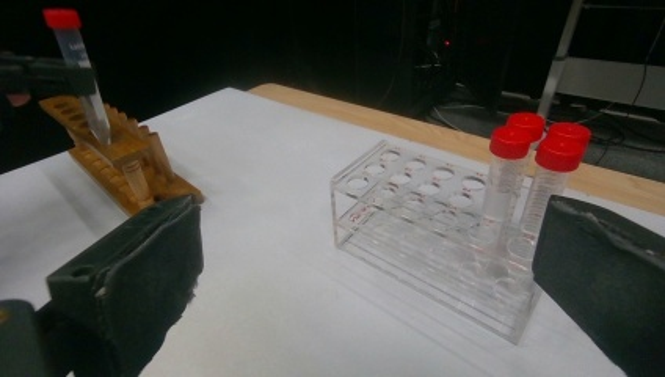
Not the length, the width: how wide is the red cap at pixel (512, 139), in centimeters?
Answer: Approx. 2.0 centimeters
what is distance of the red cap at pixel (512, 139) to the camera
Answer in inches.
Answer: Approx. 7.6 inches
